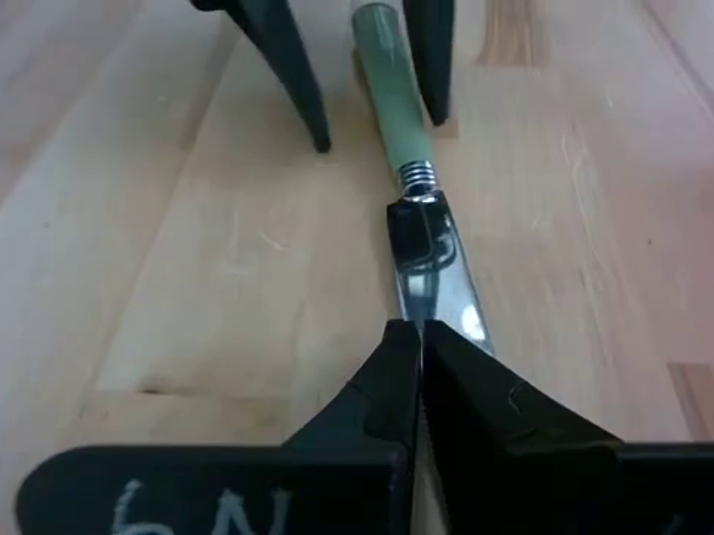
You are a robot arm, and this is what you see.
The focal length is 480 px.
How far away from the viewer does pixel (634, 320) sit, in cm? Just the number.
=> 11.7
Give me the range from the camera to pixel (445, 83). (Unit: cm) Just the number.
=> 14.4
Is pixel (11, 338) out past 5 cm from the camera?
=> Yes.
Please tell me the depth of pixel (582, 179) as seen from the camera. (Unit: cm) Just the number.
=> 14.7
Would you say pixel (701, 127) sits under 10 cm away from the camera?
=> No.
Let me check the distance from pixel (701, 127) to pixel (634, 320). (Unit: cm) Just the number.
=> 9.4
